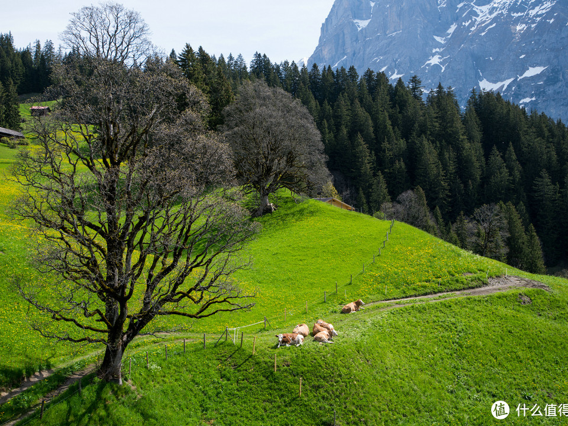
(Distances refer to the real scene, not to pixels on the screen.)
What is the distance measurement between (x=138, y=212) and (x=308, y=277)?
2123 cm

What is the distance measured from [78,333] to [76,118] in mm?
15364

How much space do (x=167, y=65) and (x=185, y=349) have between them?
52.4 feet

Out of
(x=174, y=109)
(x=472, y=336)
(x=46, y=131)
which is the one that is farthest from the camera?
(x=472, y=336)

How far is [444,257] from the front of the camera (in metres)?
39.8

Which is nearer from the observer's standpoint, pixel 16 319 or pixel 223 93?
pixel 16 319

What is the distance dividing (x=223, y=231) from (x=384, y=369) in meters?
13.2

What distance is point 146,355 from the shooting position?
21648 millimetres

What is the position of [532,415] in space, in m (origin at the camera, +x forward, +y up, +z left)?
(23.54, -12.31, -15.14)

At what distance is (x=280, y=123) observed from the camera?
172ft

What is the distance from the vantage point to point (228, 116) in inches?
2461

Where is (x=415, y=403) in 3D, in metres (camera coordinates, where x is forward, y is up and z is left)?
(22.35, -11.11, -7.67)

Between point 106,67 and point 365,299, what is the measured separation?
2643 centimetres

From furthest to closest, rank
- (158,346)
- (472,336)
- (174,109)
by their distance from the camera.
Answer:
(472,336)
(158,346)
(174,109)

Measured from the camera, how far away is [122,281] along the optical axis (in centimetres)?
1679

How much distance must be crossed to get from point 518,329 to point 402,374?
12.5 metres

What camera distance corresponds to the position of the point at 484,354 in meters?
27.3

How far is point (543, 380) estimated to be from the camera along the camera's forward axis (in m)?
26.0

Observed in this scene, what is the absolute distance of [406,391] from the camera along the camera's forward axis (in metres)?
22.8

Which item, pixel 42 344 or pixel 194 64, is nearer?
pixel 42 344

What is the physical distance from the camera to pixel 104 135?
17922mm

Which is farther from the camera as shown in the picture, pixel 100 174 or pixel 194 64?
pixel 194 64

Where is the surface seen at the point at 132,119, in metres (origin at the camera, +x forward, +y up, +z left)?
(18.18, 4.53, 7.36)
